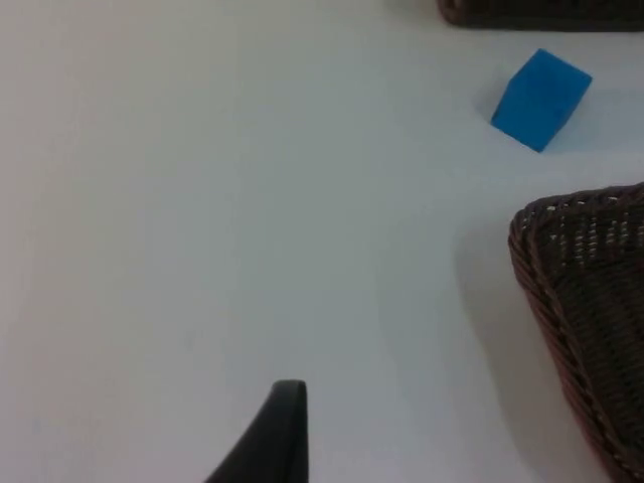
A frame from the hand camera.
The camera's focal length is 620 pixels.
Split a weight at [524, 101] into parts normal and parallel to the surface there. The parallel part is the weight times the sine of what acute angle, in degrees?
84 deg
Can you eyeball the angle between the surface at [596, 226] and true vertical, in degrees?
20 deg
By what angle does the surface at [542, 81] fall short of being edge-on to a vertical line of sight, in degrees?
86 deg
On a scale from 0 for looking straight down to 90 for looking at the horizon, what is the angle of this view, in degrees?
31 deg
